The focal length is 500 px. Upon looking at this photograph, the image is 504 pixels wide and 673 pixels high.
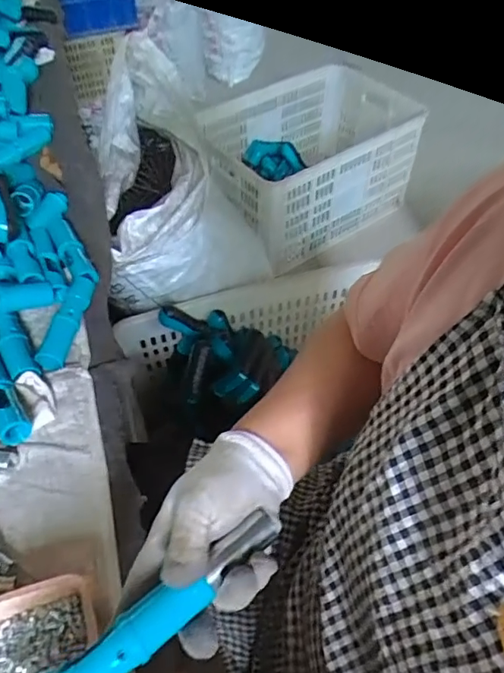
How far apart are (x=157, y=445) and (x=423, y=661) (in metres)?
0.816

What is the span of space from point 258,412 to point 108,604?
20.1cm

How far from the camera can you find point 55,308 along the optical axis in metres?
0.622

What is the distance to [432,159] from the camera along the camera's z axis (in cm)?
166.8

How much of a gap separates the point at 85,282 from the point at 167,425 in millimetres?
484

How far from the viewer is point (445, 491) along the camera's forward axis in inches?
10.61

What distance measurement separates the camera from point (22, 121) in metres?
0.784

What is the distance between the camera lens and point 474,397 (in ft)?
0.863

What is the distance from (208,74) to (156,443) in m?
1.833

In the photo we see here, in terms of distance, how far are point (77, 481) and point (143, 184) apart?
71.5cm

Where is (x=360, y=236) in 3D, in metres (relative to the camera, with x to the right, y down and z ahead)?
(0.349, -0.322, 1.626)

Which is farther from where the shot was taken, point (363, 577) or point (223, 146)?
point (223, 146)

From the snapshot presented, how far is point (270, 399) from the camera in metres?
0.426

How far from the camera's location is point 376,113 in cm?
148.0

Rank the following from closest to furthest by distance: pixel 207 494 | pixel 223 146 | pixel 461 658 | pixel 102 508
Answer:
pixel 461 658
pixel 207 494
pixel 102 508
pixel 223 146

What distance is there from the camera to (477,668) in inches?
9.31

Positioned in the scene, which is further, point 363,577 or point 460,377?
point 363,577

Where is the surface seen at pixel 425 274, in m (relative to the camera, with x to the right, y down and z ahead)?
(0.110, -0.039, 0.318)

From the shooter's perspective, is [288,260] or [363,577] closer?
[363,577]

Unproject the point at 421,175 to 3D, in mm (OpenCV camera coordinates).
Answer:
(556, -529, 1652)

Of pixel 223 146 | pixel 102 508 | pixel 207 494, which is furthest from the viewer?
pixel 223 146

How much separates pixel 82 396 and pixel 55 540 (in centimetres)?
15.2

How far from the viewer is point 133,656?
30.5 cm
